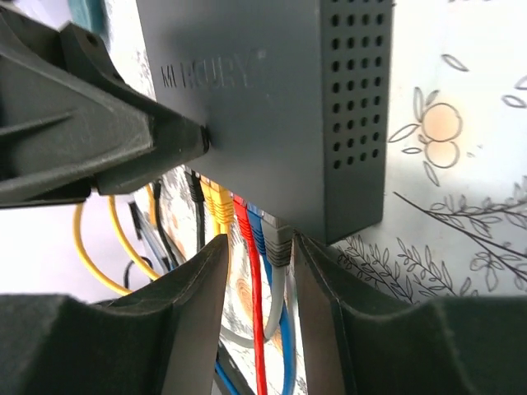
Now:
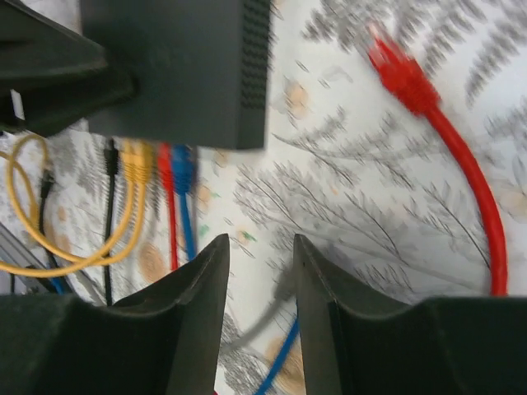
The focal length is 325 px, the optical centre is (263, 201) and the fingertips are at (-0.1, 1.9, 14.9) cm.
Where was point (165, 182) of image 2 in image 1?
[242, 230]
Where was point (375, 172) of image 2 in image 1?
out of view
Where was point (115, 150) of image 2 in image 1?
[196, 177]
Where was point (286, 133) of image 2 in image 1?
[418, 192]
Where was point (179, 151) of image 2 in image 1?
[254, 207]
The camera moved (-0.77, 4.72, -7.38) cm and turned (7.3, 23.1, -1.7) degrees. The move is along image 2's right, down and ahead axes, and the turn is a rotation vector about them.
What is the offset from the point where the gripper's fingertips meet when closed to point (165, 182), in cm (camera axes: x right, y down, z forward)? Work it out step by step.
Match in image 1: (242, 230)
Lens distortion: small
With the camera's turn undone = (242, 230) rotated by (-7.3, -23.1, 1.7) degrees = (95, 276)
Shift in y = 276 - 182 = 94 px
Pixels from centre = 276 - 201 = 75 px
Depth = (focal length * move down - pixels from centre * move ahead) / shift = (325 * 4.72 - 75 * (-7.38)) / 94 = (1534 - (-553.5)) / 94 = 2087.5 / 94 = 22.2 cm
Right of the camera = (x - centre x) * depth / focal length = (165 - 263) * 22.2 / 325 = -6.7 cm
Down from the camera = (y - centre y) * depth / focal length = (182 - 201) * 22.2 / 325 = -1.3 cm
Offset = (right, down, depth) - fingertips = (-6.7, -1.3, 22.2) - (-0.1, 1.9, 14.9) = (-6.6, -3.2, 7.3) cm
Between the fingers? no
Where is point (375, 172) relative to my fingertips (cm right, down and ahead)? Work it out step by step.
Match in image 1: out of view, so can't triangulate
Depth by eye: about 14.9 cm
Right of the camera = (x - centre x) * depth / focal length = (375 - 263) * 14.9 / 325 = 5.1 cm
Down from the camera = (y - centre y) * depth / focal length = (172 - 201) * 14.9 / 325 = -1.3 cm
Offset = (right, down, depth) - fingertips = (5.1, -1.3, 14.9) - (-0.1, 1.9, 14.9) = (5.2, -3.2, 0.0) cm
Between the fingers? no
